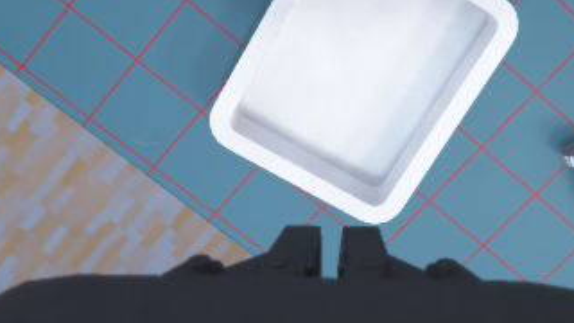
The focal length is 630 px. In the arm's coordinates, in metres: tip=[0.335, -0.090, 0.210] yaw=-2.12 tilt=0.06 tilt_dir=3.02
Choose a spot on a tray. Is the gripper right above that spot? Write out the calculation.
Tray: at (363, 65)
Where the gripper would land: (346, 105)
Error right in the image ≈ 0.006 m
Error up in the image ≈ 0.017 m
Image right, in the arm's axes = (cos(yaw), sin(yaw)) = (cos(-2.12), sin(-2.12)) = (-0.522, -0.853)
Image up, in the arm's axes = (-sin(yaw), cos(yaw)) = (0.853, -0.522)
Move = error right × image right + error up × image up = 0.006 × (-0.522, -0.853) + 0.017 × (0.853, -0.522) = (0.011, -0.014) m
New position = tip + move = (0.335, -0.090) + (0.011, -0.014) = (0.346, -0.104) m
Distance to move = √(0.011² + (-0.014)²) = 0.018 m
Lined up (within 0.02 m)? 0.018 < 0.02, so yes
